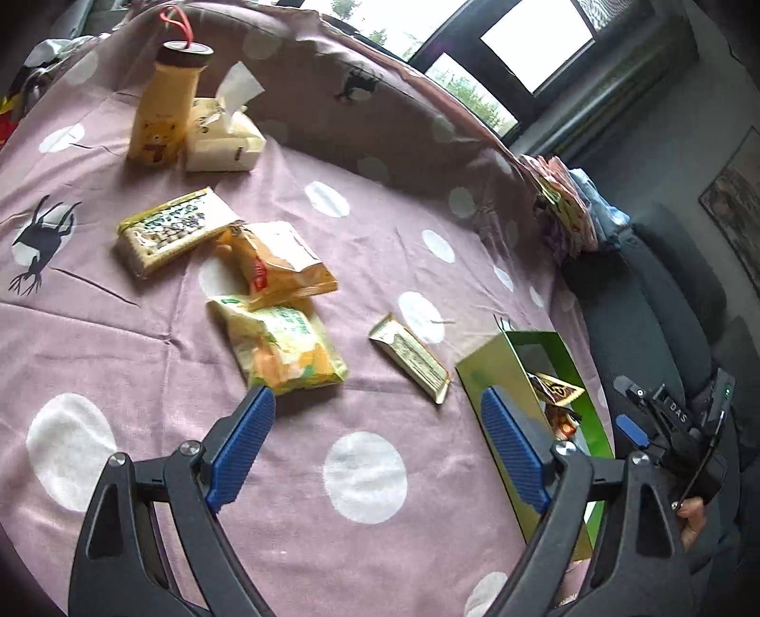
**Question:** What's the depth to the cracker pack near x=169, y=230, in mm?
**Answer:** 178

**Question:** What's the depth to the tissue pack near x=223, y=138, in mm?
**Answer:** 237

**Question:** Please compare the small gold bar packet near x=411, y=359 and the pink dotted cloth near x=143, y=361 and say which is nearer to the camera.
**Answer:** pink dotted cloth

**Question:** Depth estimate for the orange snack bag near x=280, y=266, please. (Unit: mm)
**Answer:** 208

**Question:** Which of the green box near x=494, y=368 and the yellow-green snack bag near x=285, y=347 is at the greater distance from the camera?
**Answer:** green box

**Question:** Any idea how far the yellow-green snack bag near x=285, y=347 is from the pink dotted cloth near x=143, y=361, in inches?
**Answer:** 4.0

